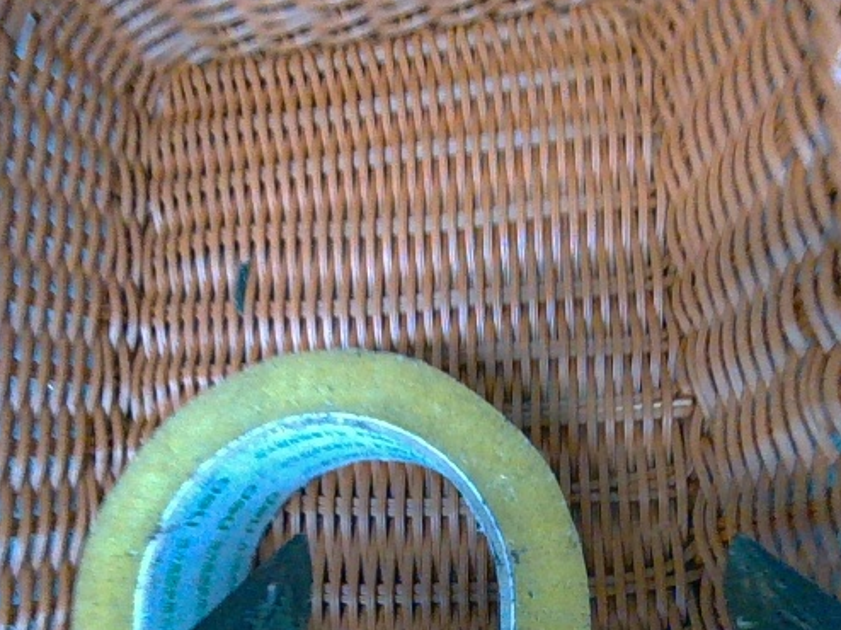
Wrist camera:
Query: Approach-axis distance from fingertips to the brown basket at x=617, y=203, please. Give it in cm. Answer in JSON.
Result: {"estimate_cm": 12.9}
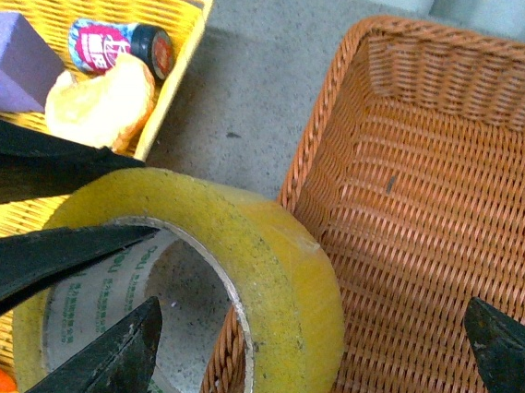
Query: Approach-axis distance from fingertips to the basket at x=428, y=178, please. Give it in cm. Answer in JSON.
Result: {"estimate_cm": 20.7}
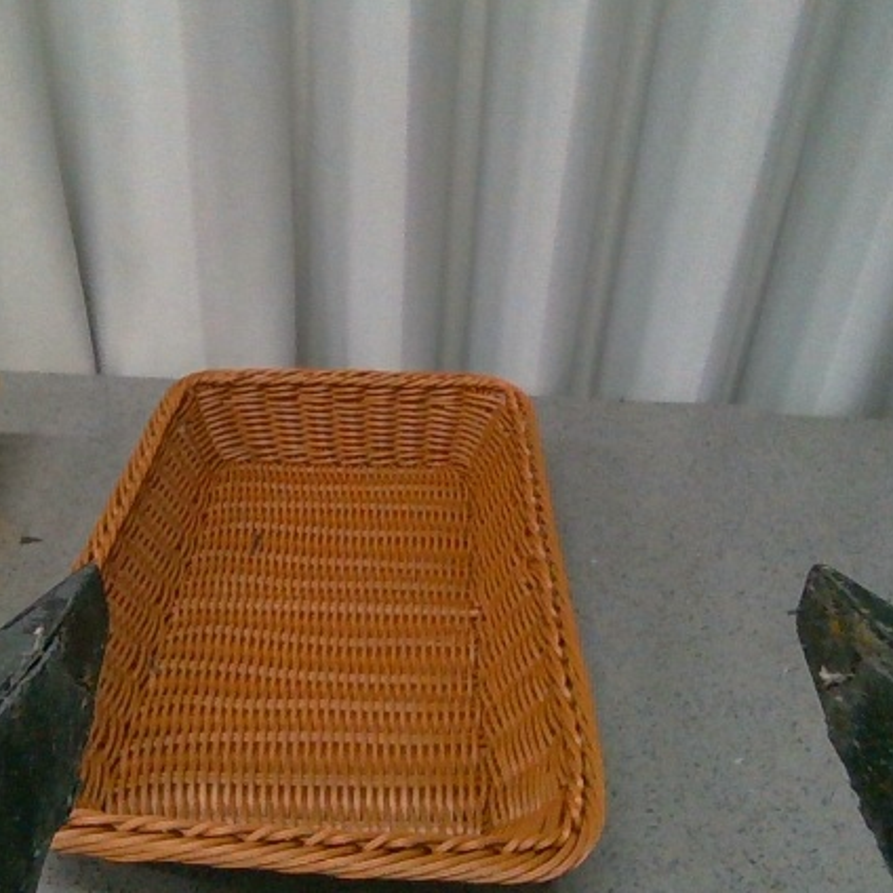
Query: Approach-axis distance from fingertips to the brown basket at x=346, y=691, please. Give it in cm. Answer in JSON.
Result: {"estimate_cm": 21.1}
